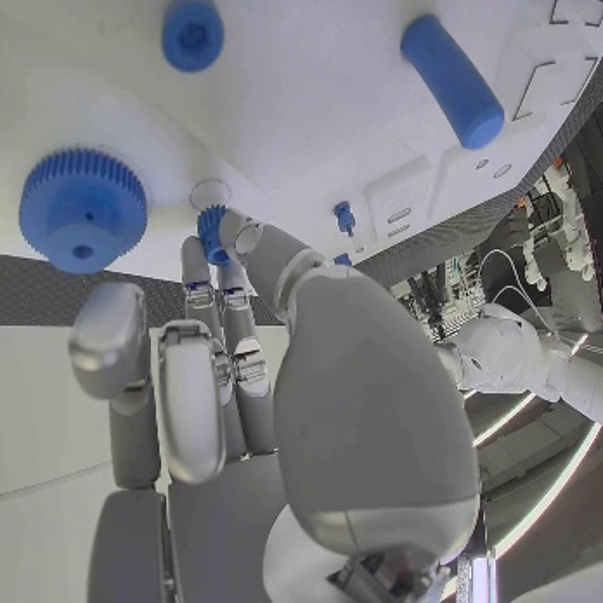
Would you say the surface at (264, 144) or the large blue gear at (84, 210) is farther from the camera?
the surface at (264, 144)

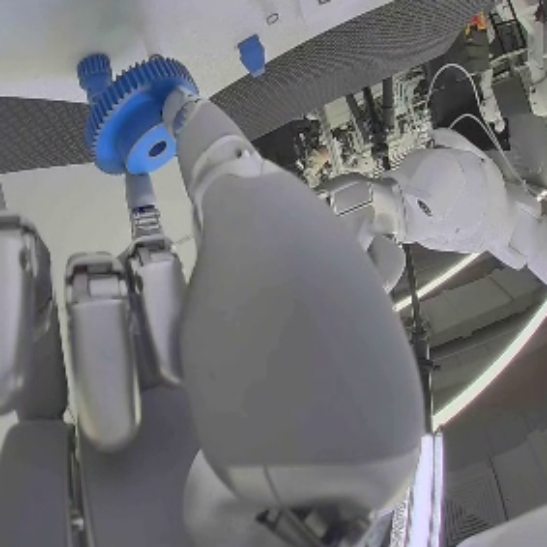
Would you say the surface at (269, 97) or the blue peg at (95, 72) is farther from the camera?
the surface at (269, 97)

